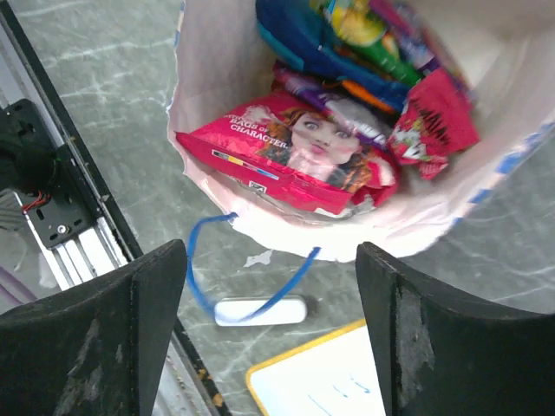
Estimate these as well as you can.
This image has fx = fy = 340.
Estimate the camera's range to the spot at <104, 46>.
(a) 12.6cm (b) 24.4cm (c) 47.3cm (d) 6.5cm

(c) 47.3cm

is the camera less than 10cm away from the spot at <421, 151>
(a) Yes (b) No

(b) No

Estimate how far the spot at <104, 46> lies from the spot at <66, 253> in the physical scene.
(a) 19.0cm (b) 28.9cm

(b) 28.9cm

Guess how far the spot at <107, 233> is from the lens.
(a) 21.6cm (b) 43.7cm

(b) 43.7cm

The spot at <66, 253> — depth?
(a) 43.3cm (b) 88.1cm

(a) 43.3cm

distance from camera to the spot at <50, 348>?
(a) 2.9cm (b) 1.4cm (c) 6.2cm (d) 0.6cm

(c) 6.2cm

